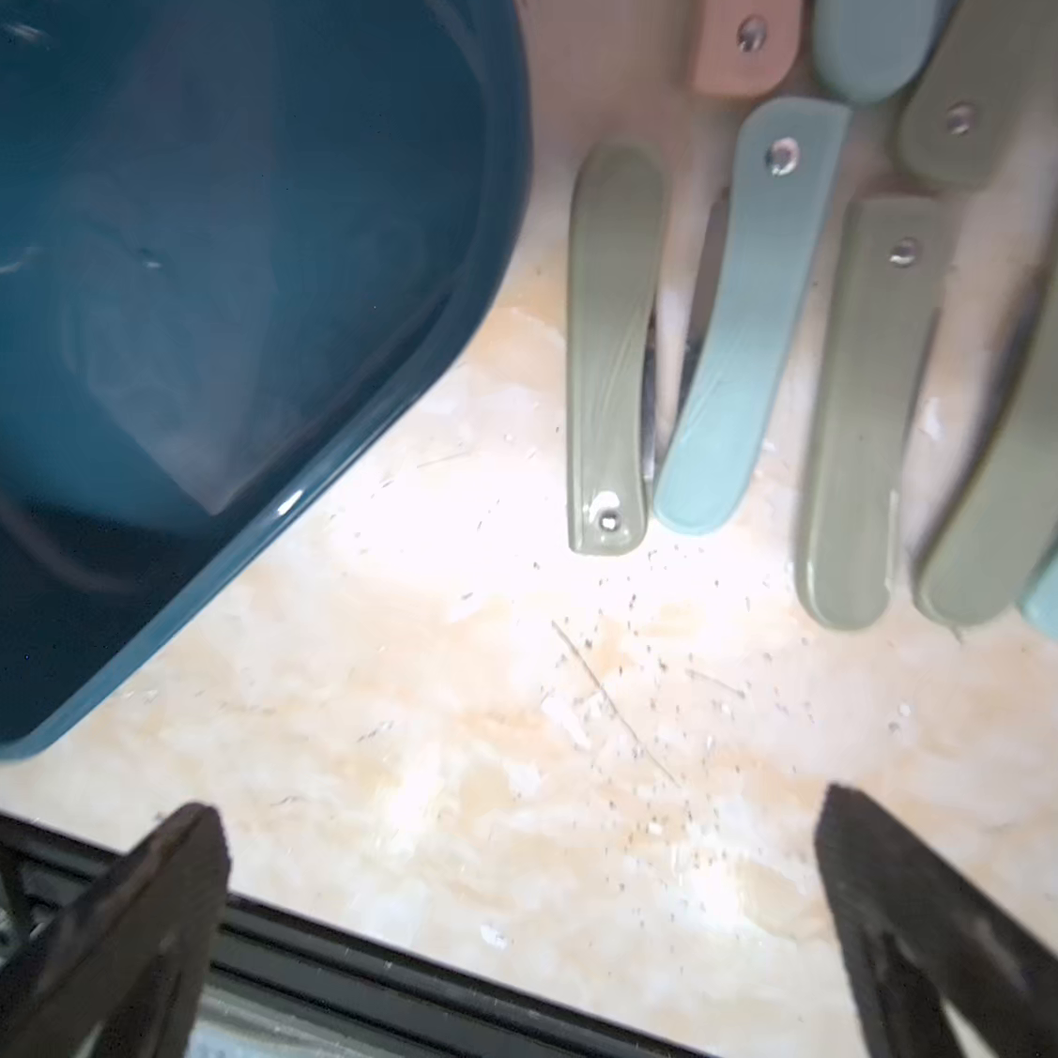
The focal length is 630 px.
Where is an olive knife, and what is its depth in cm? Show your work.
Pixel: (604, 351)
Edge pixels: (566, 347), (648, 352)
Apparent size = sqrt((648 - 566)**2 + (352 - 347)**2) = 82 px
Actual size ~ 2.1 cm
Distance = focal length * actual size / apparent size = 630 * 2.1 / 82 = 16.1 cm
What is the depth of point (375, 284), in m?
0.171
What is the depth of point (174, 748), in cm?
26.0
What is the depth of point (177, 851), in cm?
8.4
